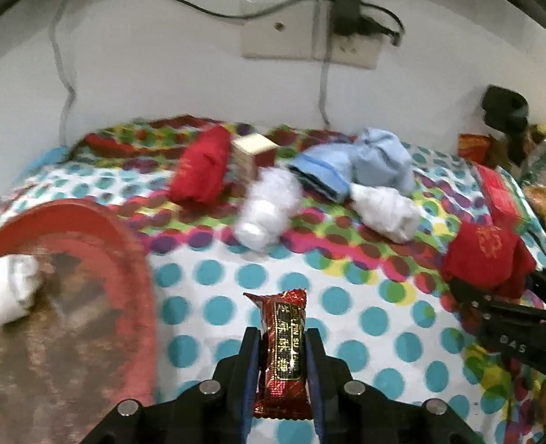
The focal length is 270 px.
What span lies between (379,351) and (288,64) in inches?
13.01

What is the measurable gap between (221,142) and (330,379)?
23.7 centimetres

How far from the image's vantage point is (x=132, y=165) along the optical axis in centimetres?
31.9

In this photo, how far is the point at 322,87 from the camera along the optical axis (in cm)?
32.9

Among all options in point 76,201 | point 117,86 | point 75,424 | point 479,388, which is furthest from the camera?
point 117,86

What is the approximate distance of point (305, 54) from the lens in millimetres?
292

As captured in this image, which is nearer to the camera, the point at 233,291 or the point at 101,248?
the point at 233,291

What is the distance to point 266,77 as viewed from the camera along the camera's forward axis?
1.045 feet

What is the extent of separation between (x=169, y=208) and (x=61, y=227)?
13.1 cm

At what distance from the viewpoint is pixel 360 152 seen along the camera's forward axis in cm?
25.2

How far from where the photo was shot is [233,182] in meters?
0.295

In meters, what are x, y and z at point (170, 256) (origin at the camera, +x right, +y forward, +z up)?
(-0.089, 0.221, -0.028)

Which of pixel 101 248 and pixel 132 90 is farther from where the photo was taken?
pixel 132 90

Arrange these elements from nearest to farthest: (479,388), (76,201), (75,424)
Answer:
(75,424), (479,388), (76,201)

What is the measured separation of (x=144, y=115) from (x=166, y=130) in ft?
0.136

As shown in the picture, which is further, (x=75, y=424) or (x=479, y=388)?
(x=479, y=388)

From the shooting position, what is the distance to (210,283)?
204mm

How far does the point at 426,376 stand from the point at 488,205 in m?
0.250

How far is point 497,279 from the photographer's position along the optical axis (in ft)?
0.557

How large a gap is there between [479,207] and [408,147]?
150mm

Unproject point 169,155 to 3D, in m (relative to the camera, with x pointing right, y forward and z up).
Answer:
(-0.138, 0.338, 0.092)

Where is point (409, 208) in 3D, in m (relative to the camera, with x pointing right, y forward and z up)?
(0.121, 0.222, 0.015)

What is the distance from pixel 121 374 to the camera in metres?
0.145
